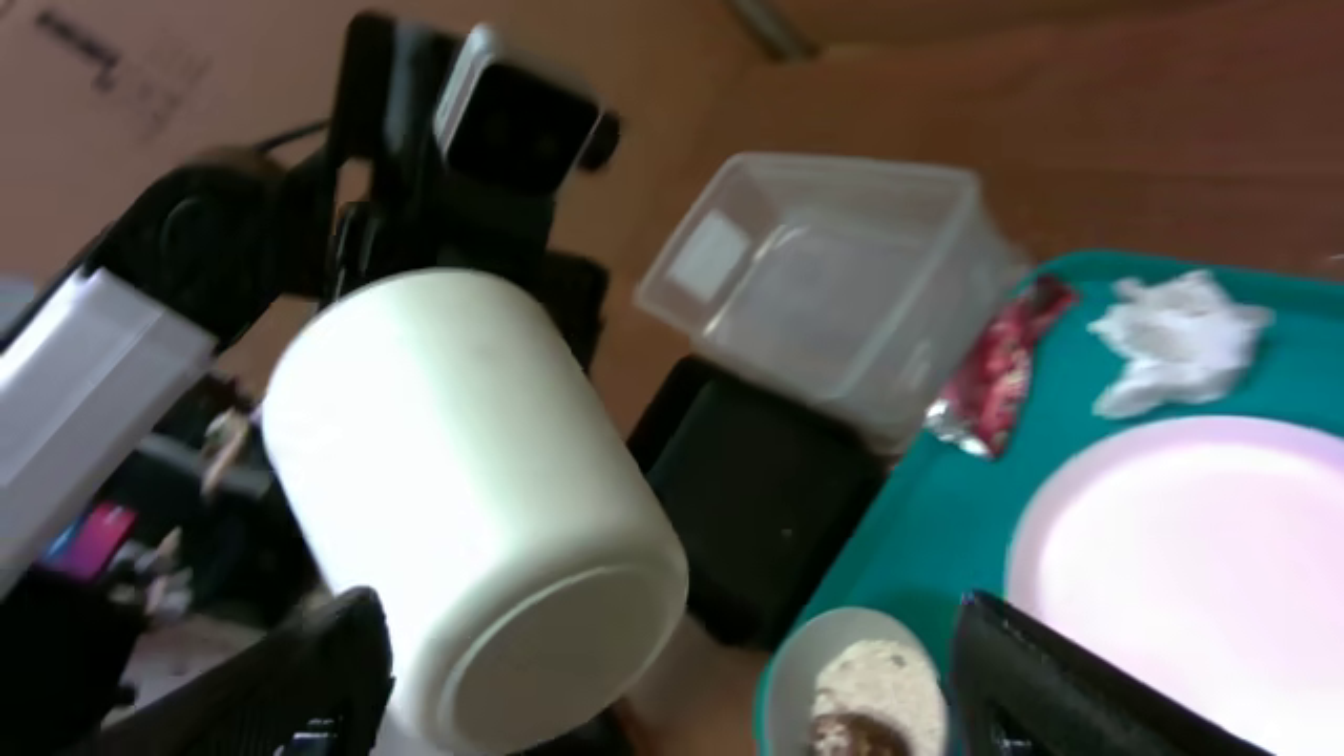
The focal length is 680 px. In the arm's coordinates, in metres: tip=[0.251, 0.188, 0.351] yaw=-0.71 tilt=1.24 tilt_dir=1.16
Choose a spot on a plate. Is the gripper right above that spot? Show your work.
Plate: pixel (1179, 549)
Spot straight below the gripper: below the image
Gap right in the image ≈ 0.047 m
Gap up in the image ≈ 0.128 m
Image right, in the arm's axes = (cos(yaw), sin(yaw)) = (cos(-0.71), sin(-0.71)) = (0.758, -0.652)
Image up, in the arm's axes = (-sin(yaw), cos(yaw)) = (0.652, 0.758)
Move = gap right × image right + gap up × image up = 0.047 × (0.758, -0.652) + 0.128 × (0.652, 0.758) = (0.119, 0.066) m
New position = tip + move = (0.251, 0.188) + (0.119, 0.066) = (0.370, 0.254) m
Distance to move = √(0.119² + 0.066²) = 0.136 m
Lined up (within 0.02 m)? 0.136 ≥ 0.02, so no
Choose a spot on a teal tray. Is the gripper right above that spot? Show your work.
Teal tray: pixel (927, 549)
Spot straight below the gripper: below the image
Gap right in the image ≈ -0.086 m
Gap up in the image ≈ 0.174 m
Image right, in the arm's axes = (cos(yaw), sin(yaw)) = (cos(-0.71), sin(-0.71)) = (0.758, -0.652)
Image up, in the arm's axes = (-sin(yaw), cos(yaw)) = (0.652, 0.758)
Move = gap right × image right + gap up × image up = -0.086 × (0.758, -0.652) + 0.174 × (0.652, 0.758) = (0.048, 0.188) m
New position = tip + move = (0.251, 0.188) + (0.048, 0.188) = (0.299, 0.376) m
Distance to move = √(0.048² + 0.188²) = 0.194 m
Lined up (within 0.02 m)? 0.194 ≥ 0.02, so no
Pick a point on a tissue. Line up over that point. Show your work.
Tissue: pixel (1183, 334)
Spot straight below the gripper: below the image
Gap right in the image ≈ 0.099 m
Gap up in the image ≈ 0.231 m
Image right, in the arm's axes = (cos(yaw), sin(yaw)) = (cos(-0.71), sin(-0.71)) = (0.758, -0.652)
Image up, in the arm's axes = (-sin(yaw), cos(yaw)) = (0.652, 0.758)
Move = gap right × image right + gap up × image up = 0.099 × (0.758, -0.652) + 0.231 × (0.652, 0.758) = (0.226, 0.111) m
New position = tip + move = (0.251, 0.188) + (0.226, 0.111) = (0.477, 0.299) m
Distance to move = √(0.226² + 0.111²) = 0.252 m
Lined up to begin with (within 0.02 m)? 0.252 ≥ 0.02, so no
